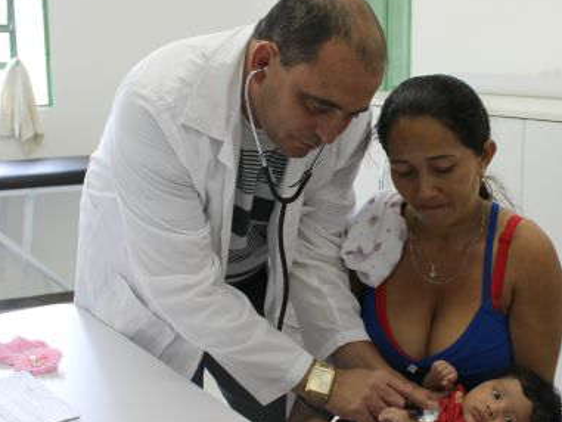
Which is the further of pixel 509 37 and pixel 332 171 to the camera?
pixel 509 37

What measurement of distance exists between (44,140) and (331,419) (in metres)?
2.74

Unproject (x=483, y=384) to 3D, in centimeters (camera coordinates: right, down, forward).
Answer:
(35, 30, 156)

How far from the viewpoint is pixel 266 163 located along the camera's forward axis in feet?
5.70

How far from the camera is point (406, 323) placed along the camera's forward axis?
5.64ft

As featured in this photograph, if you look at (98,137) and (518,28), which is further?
(98,137)

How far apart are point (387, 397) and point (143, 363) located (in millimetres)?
465

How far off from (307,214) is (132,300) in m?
0.39

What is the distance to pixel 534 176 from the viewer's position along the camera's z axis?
2410mm

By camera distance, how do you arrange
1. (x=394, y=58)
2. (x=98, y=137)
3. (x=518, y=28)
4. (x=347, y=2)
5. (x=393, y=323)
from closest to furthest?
1. (x=347, y=2)
2. (x=393, y=323)
3. (x=518, y=28)
4. (x=394, y=58)
5. (x=98, y=137)

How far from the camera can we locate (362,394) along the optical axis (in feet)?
5.12

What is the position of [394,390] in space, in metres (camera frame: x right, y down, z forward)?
(0.20, 0.32, 1.57)

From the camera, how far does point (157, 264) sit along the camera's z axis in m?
1.66

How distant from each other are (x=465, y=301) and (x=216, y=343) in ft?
1.53

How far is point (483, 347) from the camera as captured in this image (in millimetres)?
1619

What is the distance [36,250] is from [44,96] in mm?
719

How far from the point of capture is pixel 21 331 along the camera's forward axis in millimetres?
1907

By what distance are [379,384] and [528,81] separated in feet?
4.97

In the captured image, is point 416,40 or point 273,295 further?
point 416,40

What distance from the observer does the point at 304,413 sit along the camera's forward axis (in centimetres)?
185

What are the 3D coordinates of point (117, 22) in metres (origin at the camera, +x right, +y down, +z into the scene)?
(-0.76, -0.88, 4.30)

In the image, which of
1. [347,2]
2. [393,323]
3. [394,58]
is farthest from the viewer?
[394,58]

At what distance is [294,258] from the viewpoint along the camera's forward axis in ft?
6.06
